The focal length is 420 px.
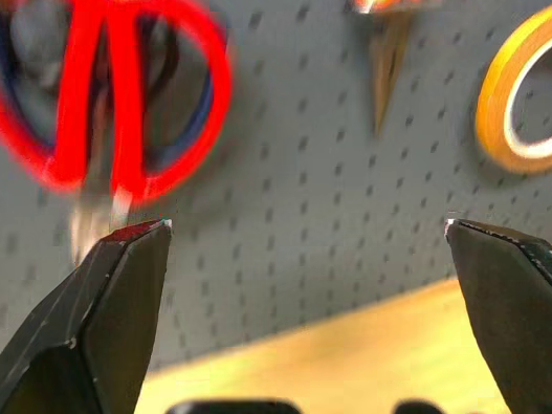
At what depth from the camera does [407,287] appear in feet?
1.20

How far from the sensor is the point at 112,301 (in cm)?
6.9

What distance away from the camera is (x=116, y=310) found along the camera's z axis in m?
0.07

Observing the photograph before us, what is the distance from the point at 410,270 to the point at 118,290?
320 mm

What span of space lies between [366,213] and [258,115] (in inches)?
4.68

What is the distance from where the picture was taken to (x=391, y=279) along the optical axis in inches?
14.01

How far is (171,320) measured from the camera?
314mm

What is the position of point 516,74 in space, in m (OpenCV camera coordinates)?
(0.141, -0.077, 0.237)

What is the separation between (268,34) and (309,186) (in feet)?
0.34

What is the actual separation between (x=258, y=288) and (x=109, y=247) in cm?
25.2

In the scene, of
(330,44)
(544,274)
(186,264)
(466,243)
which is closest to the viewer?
(544,274)

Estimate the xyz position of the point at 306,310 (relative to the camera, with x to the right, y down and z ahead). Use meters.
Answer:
(0.026, 0.088, 0.354)

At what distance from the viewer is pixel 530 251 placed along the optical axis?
0.08 meters

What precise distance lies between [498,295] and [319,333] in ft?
0.89

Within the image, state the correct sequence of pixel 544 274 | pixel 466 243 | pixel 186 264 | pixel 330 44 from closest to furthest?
pixel 544 274 → pixel 466 243 → pixel 330 44 → pixel 186 264

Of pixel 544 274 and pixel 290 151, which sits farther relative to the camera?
pixel 290 151

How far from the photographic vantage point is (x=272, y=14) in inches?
7.87

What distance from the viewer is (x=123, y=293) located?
0.240 feet

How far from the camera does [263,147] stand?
0.24 meters

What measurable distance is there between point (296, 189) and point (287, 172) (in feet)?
0.06

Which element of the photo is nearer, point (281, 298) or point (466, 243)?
point (466, 243)

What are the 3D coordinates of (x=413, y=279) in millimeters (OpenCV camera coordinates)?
(120, 63, 362)

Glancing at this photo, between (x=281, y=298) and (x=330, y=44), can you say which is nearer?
(x=330, y=44)
